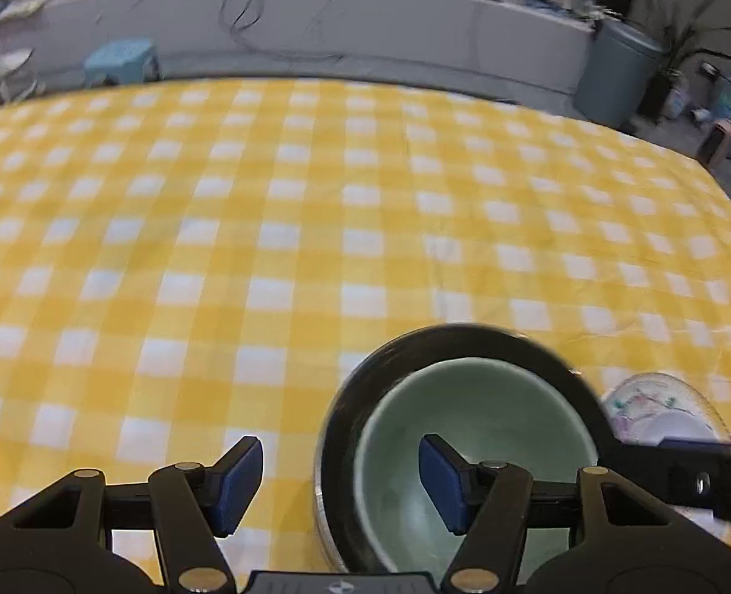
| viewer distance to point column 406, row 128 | 0.471 m |
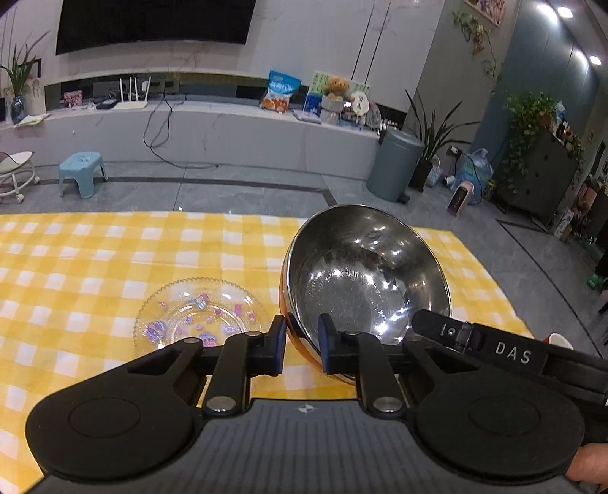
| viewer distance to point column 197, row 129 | 1.342 m |
